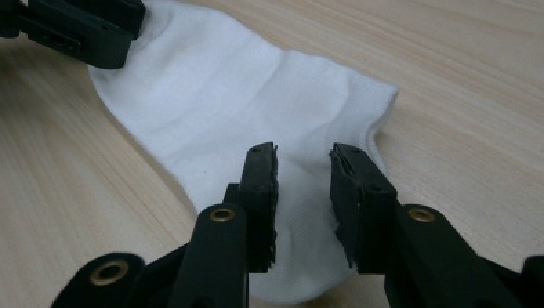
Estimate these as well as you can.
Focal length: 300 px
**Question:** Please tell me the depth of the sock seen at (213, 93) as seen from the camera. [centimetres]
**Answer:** Approx. 14.7 cm

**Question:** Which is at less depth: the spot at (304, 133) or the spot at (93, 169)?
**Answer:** The spot at (304, 133)

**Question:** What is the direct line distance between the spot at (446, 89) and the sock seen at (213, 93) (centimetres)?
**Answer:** Approx. 10.8 cm

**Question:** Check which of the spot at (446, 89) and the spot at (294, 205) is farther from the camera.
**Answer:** The spot at (446, 89)

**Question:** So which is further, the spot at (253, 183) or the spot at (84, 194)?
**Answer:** The spot at (84, 194)

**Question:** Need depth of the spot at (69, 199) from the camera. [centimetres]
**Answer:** Approx. 14.1 cm

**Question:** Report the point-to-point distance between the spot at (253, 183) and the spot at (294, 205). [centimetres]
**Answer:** Approx. 2.6 cm

